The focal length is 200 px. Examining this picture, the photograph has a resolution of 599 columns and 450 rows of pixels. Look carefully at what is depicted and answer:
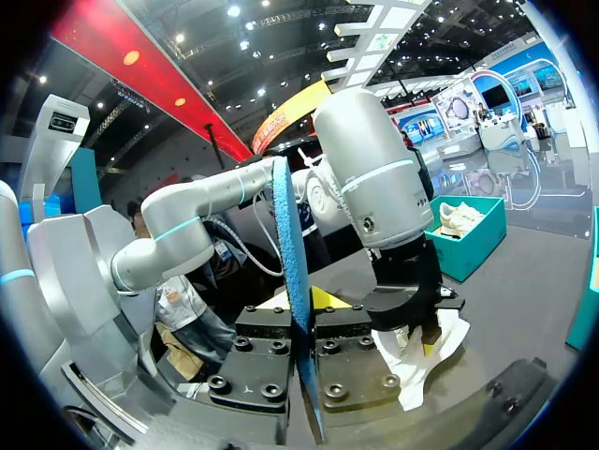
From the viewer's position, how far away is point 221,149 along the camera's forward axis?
598.4 cm

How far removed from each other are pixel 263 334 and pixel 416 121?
7914 millimetres

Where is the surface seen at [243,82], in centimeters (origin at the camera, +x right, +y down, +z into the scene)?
(-184.3, -407.9, 490.6)

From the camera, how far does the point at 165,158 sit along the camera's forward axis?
525.1 cm

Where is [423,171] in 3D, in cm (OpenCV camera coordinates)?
(202.4, -76.0, 286.4)

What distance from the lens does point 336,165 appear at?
219 millimetres

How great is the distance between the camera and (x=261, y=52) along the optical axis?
4.009 m

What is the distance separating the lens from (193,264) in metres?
0.351

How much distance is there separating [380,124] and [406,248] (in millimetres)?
139

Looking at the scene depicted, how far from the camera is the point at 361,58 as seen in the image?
491.2 centimetres

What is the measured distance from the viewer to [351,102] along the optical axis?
0.193m

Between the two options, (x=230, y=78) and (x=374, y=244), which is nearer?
(x=374, y=244)

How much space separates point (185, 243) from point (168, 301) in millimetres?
1082

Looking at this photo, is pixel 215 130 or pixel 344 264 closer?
pixel 344 264

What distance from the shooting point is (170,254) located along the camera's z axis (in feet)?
1.047

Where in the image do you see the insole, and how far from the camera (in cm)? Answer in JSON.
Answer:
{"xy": [285, 244], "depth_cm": 8.8}

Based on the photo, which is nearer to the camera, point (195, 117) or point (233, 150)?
point (195, 117)

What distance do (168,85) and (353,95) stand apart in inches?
235.08
